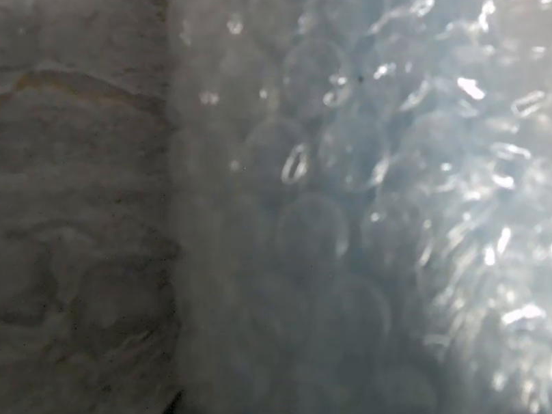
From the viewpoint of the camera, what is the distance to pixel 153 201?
101 millimetres

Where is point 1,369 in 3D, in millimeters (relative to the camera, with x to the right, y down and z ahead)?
(-43, 24, 96)

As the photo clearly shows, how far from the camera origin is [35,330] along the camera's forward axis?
0.097m

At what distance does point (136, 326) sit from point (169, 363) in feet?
0.033

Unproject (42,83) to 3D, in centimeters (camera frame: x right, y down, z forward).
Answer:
(-3.9, -2.1, 9.0)

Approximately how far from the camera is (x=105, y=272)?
0.100m

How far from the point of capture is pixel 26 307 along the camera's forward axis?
0.096m

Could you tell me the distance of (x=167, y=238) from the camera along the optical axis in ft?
0.338

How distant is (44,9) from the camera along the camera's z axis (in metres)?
0.088

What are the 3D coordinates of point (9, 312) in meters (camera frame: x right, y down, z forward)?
(-0.042, 0.015, 0.095)

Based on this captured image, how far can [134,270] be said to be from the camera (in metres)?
0.102

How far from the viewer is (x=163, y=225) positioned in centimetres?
10.2

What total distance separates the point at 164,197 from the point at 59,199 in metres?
0.017

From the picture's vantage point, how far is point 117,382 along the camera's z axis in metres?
0.105
